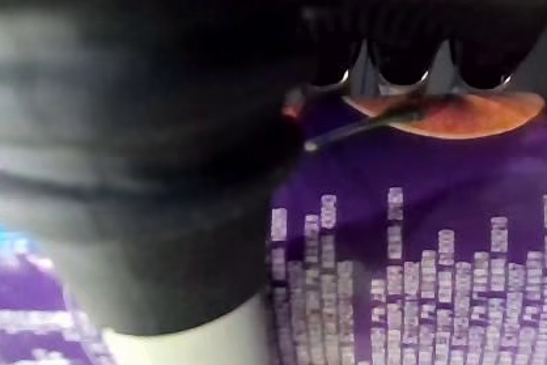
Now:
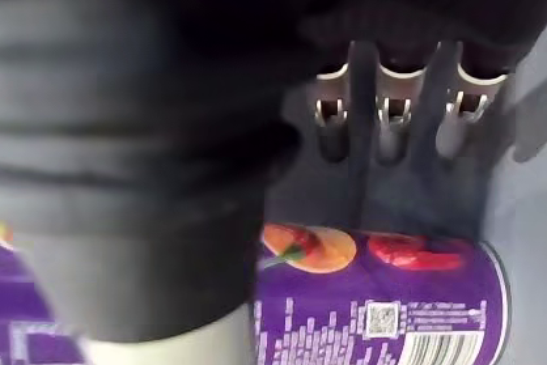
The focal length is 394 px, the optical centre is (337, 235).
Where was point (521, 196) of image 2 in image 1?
out of view
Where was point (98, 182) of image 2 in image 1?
on the gripper
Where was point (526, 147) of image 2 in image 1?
out of view
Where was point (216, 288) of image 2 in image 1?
on the gripper
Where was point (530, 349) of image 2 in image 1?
out of view
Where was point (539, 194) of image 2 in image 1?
out of view
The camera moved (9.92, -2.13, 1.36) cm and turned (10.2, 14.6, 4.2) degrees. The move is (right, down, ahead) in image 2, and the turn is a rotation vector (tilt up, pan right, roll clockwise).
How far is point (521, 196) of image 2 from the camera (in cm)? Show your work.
Match in image 1: out of view, so can't triangulate
Estimated depth ~ 15.1 cm
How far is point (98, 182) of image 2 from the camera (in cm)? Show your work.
Match in image 1: it moves with the camera, so can't triangulate
Estimated depth ~ 4.7 cm
